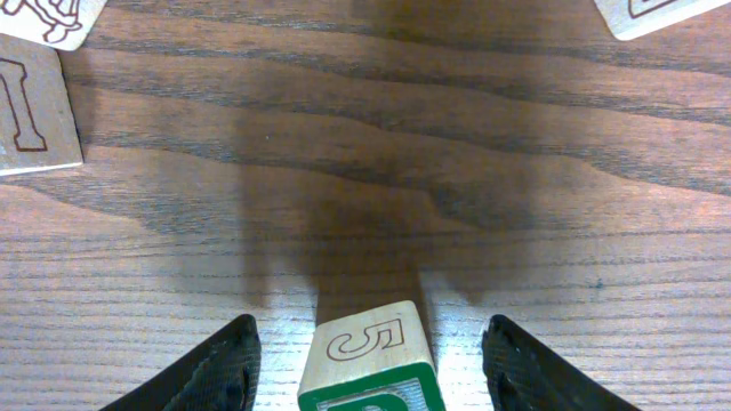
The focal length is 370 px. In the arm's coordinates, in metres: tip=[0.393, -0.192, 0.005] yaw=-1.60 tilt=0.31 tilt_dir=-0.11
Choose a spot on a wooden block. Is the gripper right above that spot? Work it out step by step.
Wooden block: at (369, 369)
Spot straight below the gripper: (364, 337)
Offset right in the picture ≈ 0.000 m
Offset up in the picture ≈ 0.001 m
Picture right, in the arm's axes = (cos(yaw), sin(yaw)) = (cos(-1.60), sin(-1.60)) = (-0.029, -1.000)
Picture up, in the arm's axes = (-sin(yaw), cos(yaw)) = (1.000, -0.029)
Move = offset right * picture right + offset up * picture up = 0.000 * (-0.029, -1.000) + 0.001 * (1.000, -0.029) = (0.001, 0.000) m
New position = tip + move = (0.393, -0.192) + (0.001, 0.000) = (0.394, -0.192) m
Distance to move = sqrt(0.001^2 + 0.000^2) = 0.001 m
Lined up (within 0.02 m)? 0.001 < 0.02, so yes
